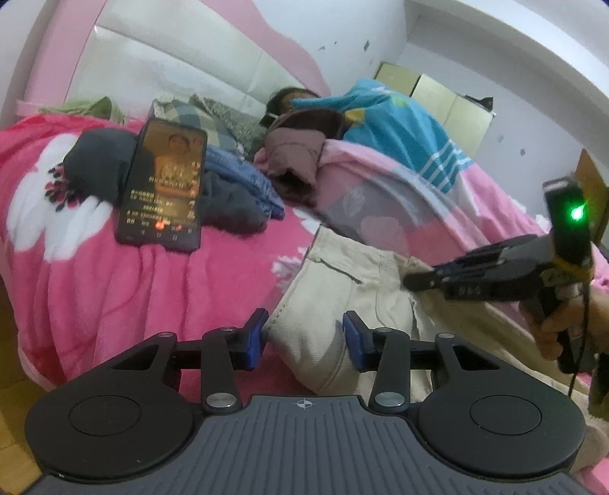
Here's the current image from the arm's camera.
<question>What's the z-distance of the spot at pixel <281, 107> from the camera? Tell me briefly.</question>
<answer>Depth: 97.5 centimetres.</answer>
<question>What's the z-distance of the lit phone at <164, 187> from the camera? Tell me briefly.</question>
<answer>Depth: 23.9 centimetres.</answer>
<question>What's the z-distance of the pink flowered blanket at <95, 266> from the camera? Tell me briefly.</question>
<answer>Depth: 16.5 centimetres.</answer>
<question>What's the z-distance of the spot at pixel <287, 163> from the camera? Tell me briefly.</question>
<answer>Depth: 53.2 centimetres.</answer>
<question>What's the z-distance of the spot at pixel <185, 294> from the camera? Tell me briefly.</question>
<answer>Depth: 17.7 centimetres.</answer>
<question>What's the z-distance of the spot at pixel <490, 101> from the camera? Tell me briefly.</question>
<answer>Depth: 178.0 centimetres.</answer>
<question>What's the depth of the dark garment at <99, 160> in this frame? Tell me briefly.</question>
<answer>Maybe 20.1 centimetres.</answer>
<question>Tell which is farther away: the spot at pixel <90, 123> or the spot at pixel <432, 353>. Tell me briefly.</question>
<answer>I think the spot at pixel <90, 123>.</answer>
